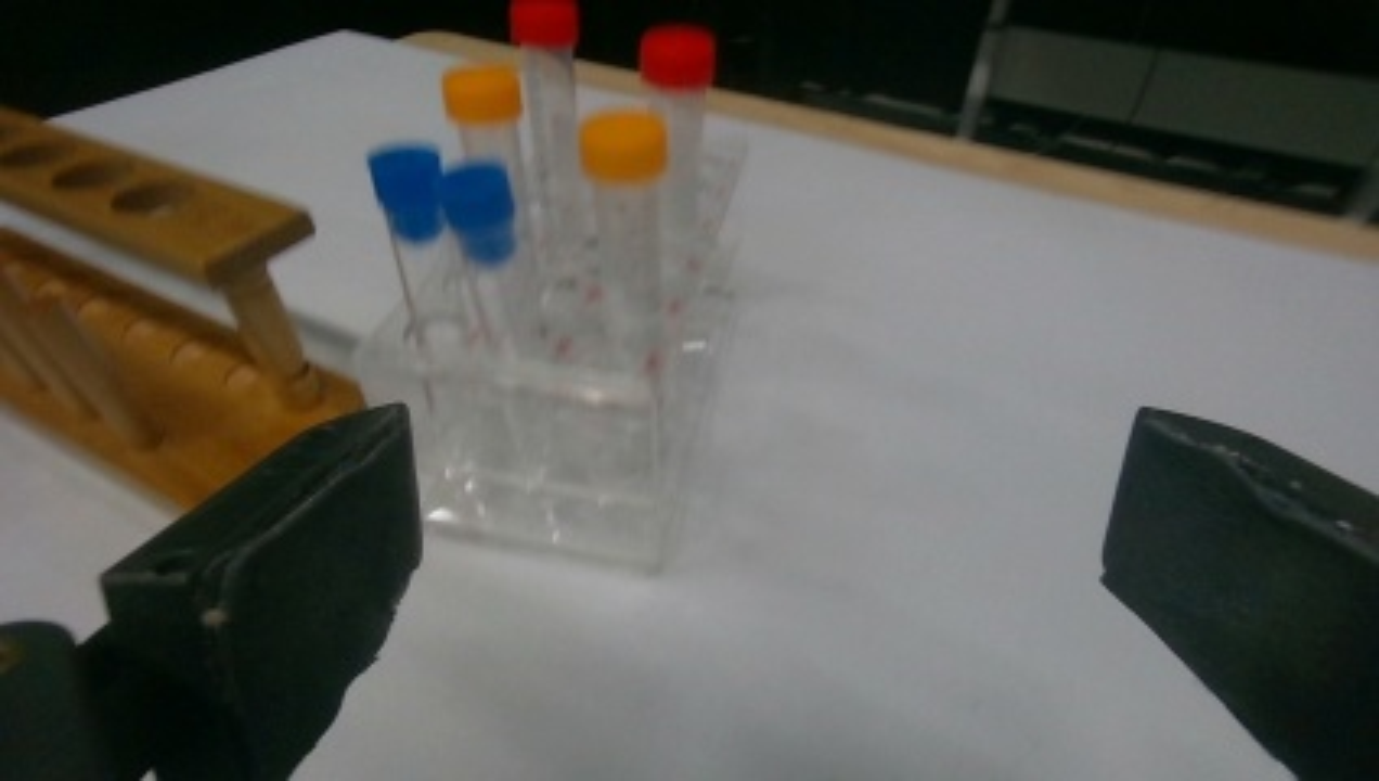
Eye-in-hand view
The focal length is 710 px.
Prompt: Which direction, right or left as seen by the camera, moves the red cap located at 678,43 horizontally farther from the blue cap located at 404,167?
Response: right

Prompt: Which direction should a lid resting on the blue cap located at 404,167 be shifted in the image to cover the red cap located at 678,43 instead, right or left?
Response: right

Prompt: Looking at a transparency of this image from its reverse side, is the orange cap located at 479,89 to the left or right?
Response: right

Prompt: Sweeping your gaze up the frame from its lower edge, which would you notice first, the red cap located at 678,43 or the blue cap located at 404,167?
Response: the blue cap

